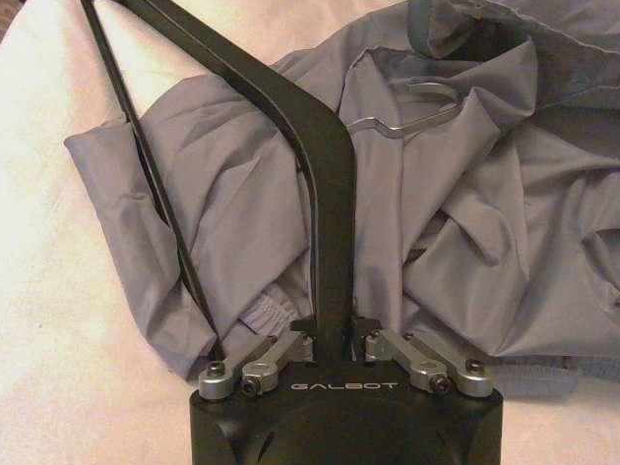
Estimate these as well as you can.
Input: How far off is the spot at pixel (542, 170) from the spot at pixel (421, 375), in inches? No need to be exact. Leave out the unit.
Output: 9
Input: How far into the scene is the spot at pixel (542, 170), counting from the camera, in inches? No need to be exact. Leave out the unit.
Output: 12
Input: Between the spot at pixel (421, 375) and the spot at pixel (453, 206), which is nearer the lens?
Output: spot at pixel (421, 375)
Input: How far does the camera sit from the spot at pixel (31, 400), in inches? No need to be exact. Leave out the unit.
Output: 7
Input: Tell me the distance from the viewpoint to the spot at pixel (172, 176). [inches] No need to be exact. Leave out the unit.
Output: 9
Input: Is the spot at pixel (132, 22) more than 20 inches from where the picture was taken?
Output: no
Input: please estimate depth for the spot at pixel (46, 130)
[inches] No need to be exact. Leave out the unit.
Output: 9
